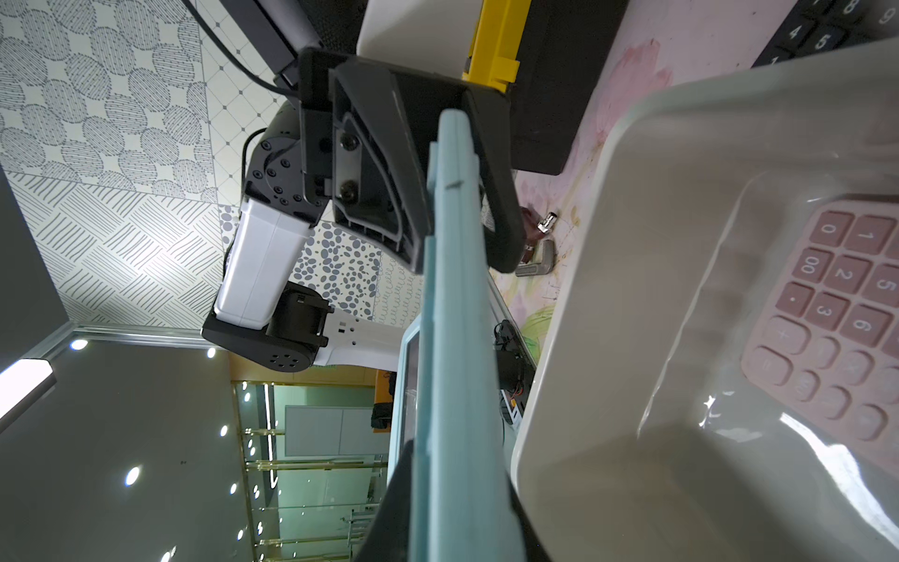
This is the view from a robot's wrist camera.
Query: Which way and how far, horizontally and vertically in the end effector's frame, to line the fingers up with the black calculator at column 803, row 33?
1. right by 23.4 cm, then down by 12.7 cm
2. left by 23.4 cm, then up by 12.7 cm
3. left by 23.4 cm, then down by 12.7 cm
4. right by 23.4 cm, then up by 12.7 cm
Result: 4.
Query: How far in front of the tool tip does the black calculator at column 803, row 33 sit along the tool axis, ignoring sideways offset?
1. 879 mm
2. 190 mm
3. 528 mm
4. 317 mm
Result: 2.
